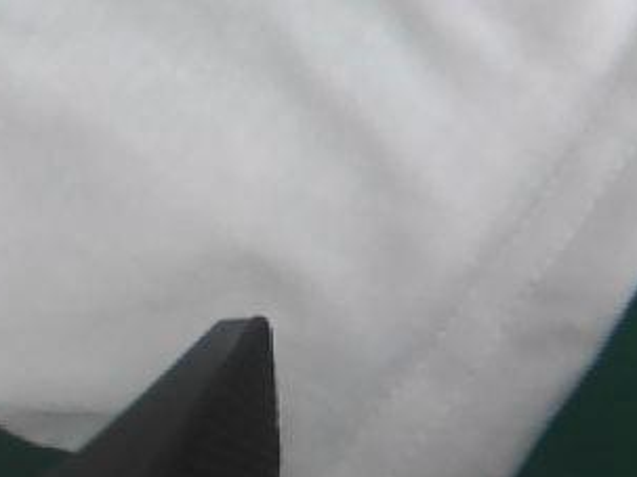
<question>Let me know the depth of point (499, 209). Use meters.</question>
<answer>0.145 meters</answer>
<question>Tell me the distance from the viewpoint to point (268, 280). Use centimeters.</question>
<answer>15.3 centimeters</answer>
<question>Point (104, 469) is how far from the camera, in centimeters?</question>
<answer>9.2 centimeters</answer>
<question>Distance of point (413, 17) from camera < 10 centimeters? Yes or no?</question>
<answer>no</answer>
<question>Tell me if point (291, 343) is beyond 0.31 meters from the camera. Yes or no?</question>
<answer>no</answer>
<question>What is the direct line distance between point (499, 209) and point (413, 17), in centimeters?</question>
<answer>3.0 centimeters</answer>
